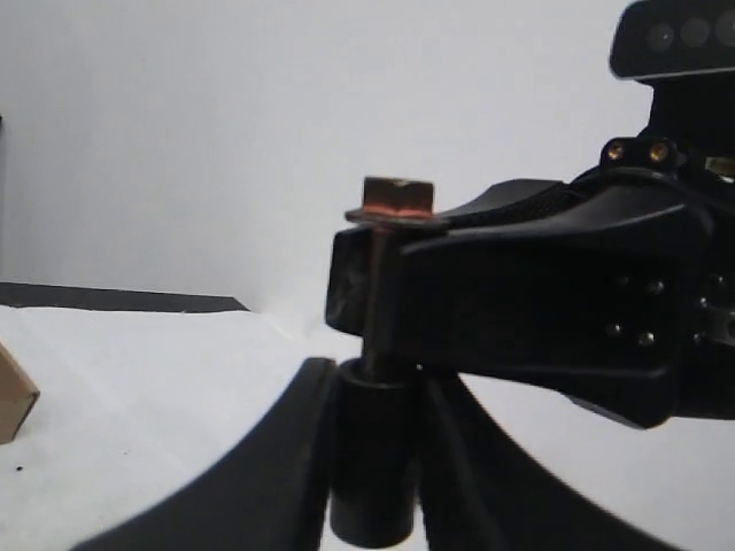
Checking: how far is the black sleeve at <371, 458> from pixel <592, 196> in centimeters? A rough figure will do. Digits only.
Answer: 9
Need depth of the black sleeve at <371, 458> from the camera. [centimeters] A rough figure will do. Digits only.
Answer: 10
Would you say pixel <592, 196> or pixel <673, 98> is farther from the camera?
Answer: pixel <673, 98>
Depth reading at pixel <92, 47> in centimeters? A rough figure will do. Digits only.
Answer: 101
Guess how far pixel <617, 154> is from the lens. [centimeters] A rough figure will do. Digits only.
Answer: 17
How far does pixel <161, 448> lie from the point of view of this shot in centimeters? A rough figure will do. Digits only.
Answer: 48
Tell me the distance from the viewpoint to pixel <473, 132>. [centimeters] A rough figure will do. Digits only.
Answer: 70
